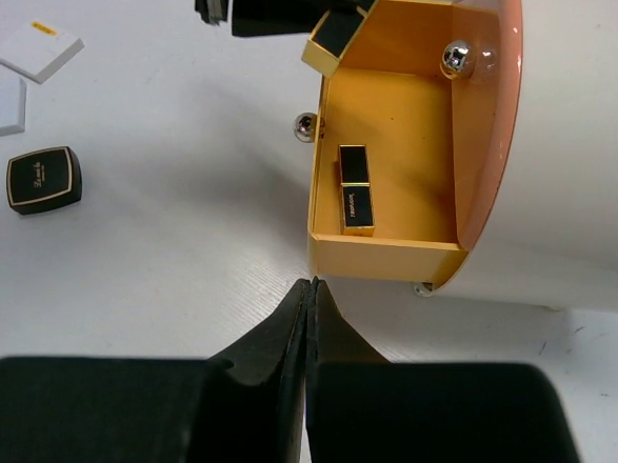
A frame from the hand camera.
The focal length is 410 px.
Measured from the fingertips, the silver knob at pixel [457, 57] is eighteen centimetres away.
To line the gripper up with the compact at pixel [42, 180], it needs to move twenty-nine centimetres to the left.
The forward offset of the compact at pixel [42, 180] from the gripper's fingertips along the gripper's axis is twenty-three centimetres.
